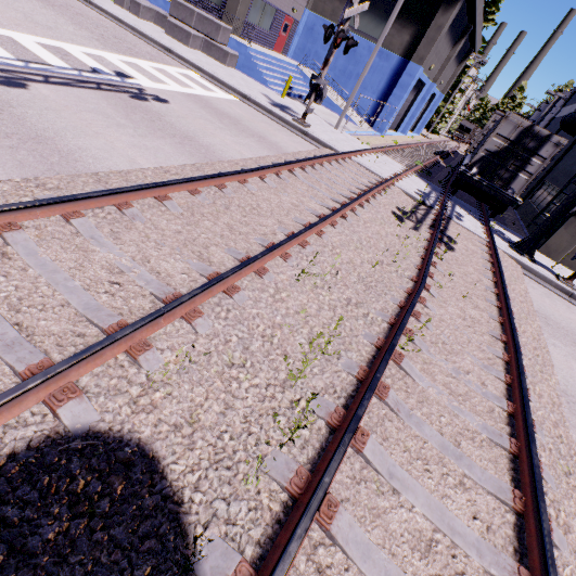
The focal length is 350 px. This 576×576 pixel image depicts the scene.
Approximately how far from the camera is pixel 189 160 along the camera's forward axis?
7739mm

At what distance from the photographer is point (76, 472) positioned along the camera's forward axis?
2.48 m

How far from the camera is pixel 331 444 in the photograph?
11.5ft

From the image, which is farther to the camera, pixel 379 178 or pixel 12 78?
pixel 379 178

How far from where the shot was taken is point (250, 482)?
2972mm

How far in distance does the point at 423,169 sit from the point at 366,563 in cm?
2148

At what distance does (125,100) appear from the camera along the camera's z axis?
8877 millimetres

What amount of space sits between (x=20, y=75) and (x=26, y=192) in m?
5.18

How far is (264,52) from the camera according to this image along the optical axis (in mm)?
20463

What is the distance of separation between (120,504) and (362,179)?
12.1 meters

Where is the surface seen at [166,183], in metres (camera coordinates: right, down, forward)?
(-2.02, -1.74, 5.61)

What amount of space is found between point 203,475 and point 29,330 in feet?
6.49

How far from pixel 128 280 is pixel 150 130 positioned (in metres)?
5.68

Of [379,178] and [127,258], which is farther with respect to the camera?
[379,178]

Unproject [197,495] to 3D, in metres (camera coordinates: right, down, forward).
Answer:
(-0.69, 1.58, 2.76)

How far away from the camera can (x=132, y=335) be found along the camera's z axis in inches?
131

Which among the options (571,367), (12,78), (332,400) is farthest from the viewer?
(571,367)

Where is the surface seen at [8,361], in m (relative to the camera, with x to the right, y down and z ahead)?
(-2.22, 0.58, 2.73)

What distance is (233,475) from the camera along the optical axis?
9.81 feet

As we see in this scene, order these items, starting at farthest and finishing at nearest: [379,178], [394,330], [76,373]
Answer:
[379,178]
[394,330]
[76,373]

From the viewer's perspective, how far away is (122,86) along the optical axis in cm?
963

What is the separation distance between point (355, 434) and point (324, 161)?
10.2 m
